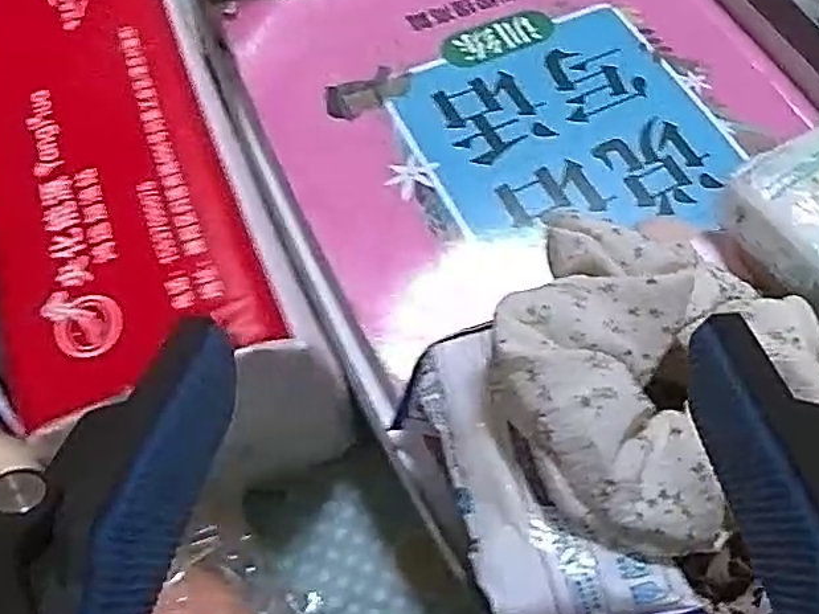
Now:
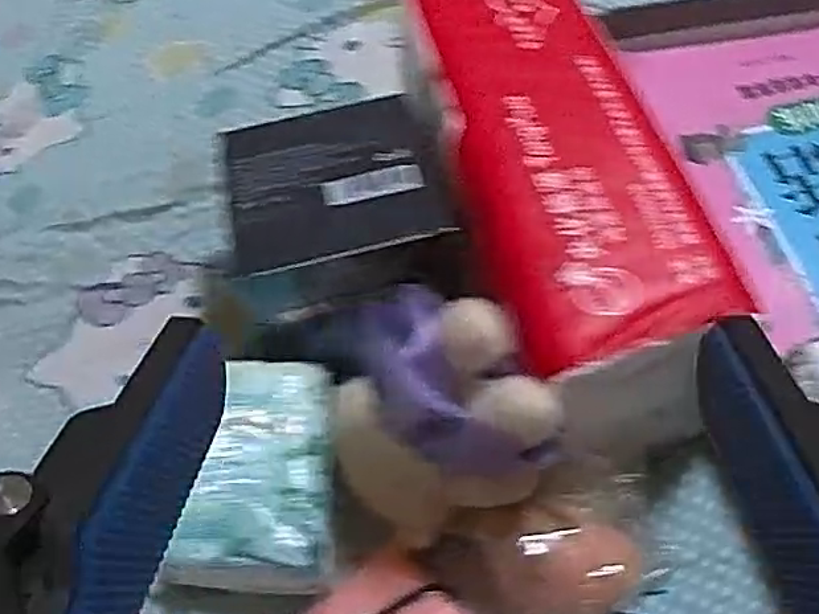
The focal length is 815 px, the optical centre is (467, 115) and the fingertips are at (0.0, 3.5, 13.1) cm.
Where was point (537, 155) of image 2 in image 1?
[45, 161]
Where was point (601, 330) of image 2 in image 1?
[78, 374]
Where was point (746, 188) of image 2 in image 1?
[406, 140]
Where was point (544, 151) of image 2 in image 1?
[51, 155]
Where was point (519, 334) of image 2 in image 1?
[5, 382]
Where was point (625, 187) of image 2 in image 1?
[135, 187]
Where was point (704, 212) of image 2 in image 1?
[240, 204]
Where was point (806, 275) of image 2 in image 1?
[479, 241]
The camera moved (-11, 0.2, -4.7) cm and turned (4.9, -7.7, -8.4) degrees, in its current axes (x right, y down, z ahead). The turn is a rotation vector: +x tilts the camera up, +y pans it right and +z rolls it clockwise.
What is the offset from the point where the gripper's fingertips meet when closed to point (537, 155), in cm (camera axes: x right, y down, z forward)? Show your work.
Same point in image 1: (45, 161)
Lens distortion: too large to triangulate
Depth ≈ 25.9 cm
Right of the camera = (x − centre x) × depth / focal length = (537 − 467) × 25.9 / 815 = 2.2 cm
Down from the camera = (y − centre y) × depth / focal length = (155 − 115) × 25.9 / 815 = 1.3 cm
Offset = (right, down, depth) − fingertips = (2.2, 1.3, 25.9) − (0.0, 3.5, 13.1) = (2.2, -2.2, 12.8) cm
Between the fingers? no
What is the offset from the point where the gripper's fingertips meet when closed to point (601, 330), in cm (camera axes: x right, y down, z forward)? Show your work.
Same point in image 1: (78, 374)
Lens distortion: too large to triangulate
Depth ≈ 21.4 cm
Right of the camera ≈ 3.6 cm
Down from the camera ≈ 5.8 cm
Offset = (right, down, depth) − fingertips = (3.6, 5.8, 21.4) − (0.0, 3.5, 13.1) = (3.6, 2.3, 8.3) cm
Between the fingers? no
